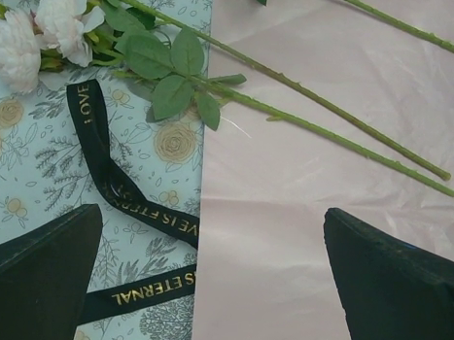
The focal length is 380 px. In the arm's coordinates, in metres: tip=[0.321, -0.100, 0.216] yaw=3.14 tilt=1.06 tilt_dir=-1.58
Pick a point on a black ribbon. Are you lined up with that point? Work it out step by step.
Black ribbon: pixel (165, 287)
Where the gripper would land if it went straight down: (209, 228)
Gap right in the image ≈ -0.039 m
Gap up in the image ≈ -0.051 m
Image right, in the arm's axes = (cos(yaw), sin(yaw)) = (cos(3.14), sin(3.14)) = (-1.000, 0.002)
Image up, in the arm's axes = (-sin(yaw), cos(yaw)) = (-0.002, -1.000)
Move = gap right × image right + gap up × image up = -0.039 × (-1.000, 0.002) + (-0.051) × (-0.002, -1.000) = (0.039, 0.051) m
Goal = tip + move = (0.321, -0.100) + (0.039, 0.051) = (0.360, -0.049) m
Distance to move = √(0.039² + 0.051²) = 0.064 m
Lined up (within 0.02 m)? 0.064 ≥ 0.02, so no
